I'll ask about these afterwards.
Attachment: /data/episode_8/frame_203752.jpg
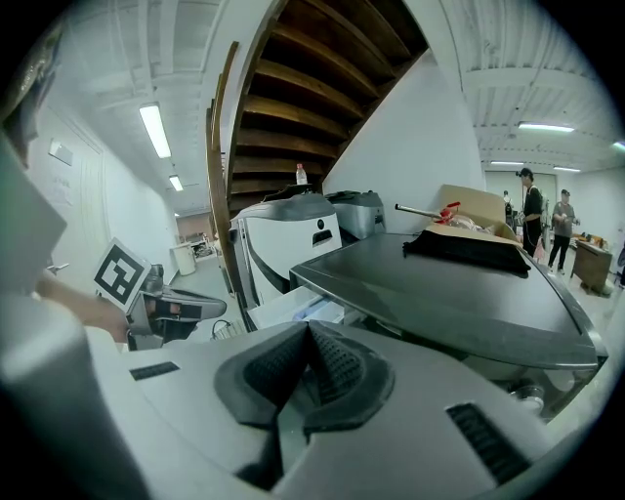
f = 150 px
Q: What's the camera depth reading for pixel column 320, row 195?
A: ~0.78 meters
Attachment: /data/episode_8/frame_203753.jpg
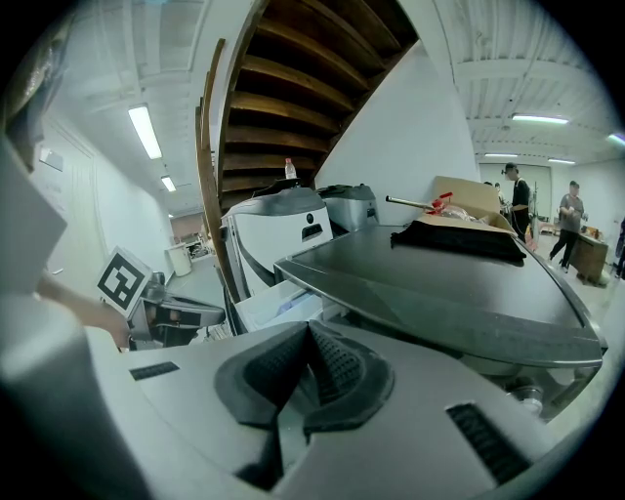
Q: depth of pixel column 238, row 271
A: ~0.84 meters
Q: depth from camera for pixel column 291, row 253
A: ~0.68 meters
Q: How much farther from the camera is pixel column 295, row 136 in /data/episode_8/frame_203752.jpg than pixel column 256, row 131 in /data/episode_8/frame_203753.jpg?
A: 0.21 meters
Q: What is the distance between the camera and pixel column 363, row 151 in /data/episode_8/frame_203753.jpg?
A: ~1.35 meters
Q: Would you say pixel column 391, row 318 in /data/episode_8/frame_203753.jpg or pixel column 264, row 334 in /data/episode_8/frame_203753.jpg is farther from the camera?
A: Pixel column 391, row 318 in /data/episode_8/frame_203753.jpg
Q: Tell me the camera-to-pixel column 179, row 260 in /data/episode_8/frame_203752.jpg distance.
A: ~3.01 meters
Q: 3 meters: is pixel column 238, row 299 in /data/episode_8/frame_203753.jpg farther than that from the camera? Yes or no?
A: No
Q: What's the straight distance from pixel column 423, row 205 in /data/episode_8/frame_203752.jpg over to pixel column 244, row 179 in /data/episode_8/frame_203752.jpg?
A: ~1.82 meters
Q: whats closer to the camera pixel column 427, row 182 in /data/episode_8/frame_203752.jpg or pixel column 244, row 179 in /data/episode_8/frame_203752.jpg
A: Pixel column 427, row 182 in /data/episode_8/frame_203752.jpg
